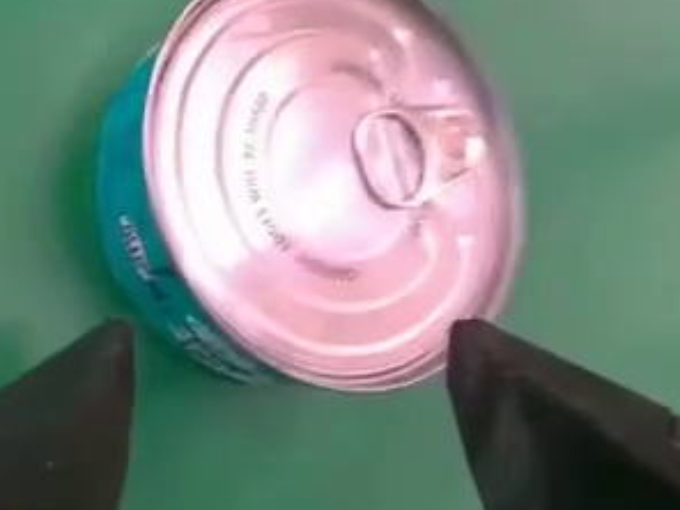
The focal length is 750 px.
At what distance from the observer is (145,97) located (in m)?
0.12

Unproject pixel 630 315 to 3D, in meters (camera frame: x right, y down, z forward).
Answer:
(0.084, 0.018, 0.236)

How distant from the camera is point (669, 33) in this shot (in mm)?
268

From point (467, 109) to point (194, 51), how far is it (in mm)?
61

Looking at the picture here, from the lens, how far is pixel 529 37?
0.23 m

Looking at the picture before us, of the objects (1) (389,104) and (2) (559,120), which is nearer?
(1) (389,104)

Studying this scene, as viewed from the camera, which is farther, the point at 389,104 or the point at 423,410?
the point at 423,410

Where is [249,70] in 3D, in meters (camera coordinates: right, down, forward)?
(-0.016, -0.033, 0.131)

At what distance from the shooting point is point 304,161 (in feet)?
0.44

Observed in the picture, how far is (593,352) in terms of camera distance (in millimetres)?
224

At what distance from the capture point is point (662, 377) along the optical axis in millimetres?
241

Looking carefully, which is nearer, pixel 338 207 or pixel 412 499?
pixel 338 207

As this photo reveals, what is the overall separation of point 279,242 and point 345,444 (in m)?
0.06

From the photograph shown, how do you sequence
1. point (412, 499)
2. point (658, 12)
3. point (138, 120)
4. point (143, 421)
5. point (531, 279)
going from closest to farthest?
1. point (138, 120)
2. point (143, 421)
3. point (412, 499)
4. point (531, 279)
5. point (658, 12)

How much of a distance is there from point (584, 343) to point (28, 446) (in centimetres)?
18.5

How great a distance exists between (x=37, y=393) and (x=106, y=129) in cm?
6.9

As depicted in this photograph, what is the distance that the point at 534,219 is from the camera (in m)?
0.22

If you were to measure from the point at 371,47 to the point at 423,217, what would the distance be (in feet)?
0.11

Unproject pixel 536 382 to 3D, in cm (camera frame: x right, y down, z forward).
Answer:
(2.1, 1.4, 8.8)

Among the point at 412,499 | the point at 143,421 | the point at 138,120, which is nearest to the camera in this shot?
the point at 138,120

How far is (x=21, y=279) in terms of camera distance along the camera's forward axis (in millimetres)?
135

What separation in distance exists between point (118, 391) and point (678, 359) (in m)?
0.20

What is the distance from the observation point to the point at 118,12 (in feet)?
0.50
